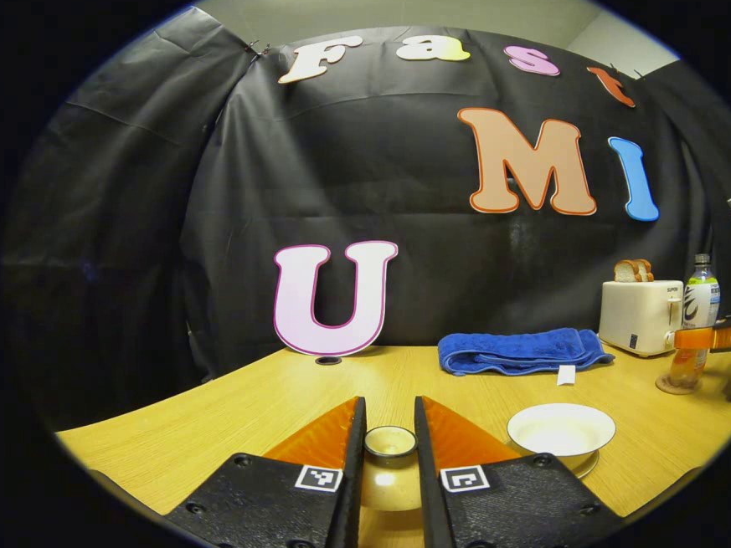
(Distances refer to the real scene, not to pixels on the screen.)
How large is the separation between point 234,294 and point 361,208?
0.417m

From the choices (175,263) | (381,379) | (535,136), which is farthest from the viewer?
(175,263)

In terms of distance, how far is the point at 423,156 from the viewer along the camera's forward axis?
0.601 m

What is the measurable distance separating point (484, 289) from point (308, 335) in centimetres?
44.0

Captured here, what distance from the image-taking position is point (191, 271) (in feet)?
2.060

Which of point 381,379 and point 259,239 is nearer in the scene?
point 381,379

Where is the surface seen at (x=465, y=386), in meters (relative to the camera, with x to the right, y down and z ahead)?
(0.153, 0.202, 0.364)

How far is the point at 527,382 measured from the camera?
0.339 meters

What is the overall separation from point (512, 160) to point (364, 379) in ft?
2.119

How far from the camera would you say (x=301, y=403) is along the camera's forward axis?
32.3cm

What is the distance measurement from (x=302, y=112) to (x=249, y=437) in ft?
2.931

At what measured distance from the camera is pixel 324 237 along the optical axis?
68.9 cm

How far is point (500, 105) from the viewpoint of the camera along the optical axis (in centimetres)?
53.4

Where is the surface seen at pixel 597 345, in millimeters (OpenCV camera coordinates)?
(500, 177, 400)

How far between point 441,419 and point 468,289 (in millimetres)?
547

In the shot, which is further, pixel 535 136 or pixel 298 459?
pixel 535 136

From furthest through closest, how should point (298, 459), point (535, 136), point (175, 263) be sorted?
point (175, 263) > point (535, 136) > point (298, 459)

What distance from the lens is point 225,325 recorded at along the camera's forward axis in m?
0.640

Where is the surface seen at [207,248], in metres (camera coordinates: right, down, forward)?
(-0.432, -0.082, 0.636)

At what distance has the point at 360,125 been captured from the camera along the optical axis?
0.634 m

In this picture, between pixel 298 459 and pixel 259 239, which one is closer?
pixel 298 459

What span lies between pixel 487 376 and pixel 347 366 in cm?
26.6

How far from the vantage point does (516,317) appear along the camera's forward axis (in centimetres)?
58.9
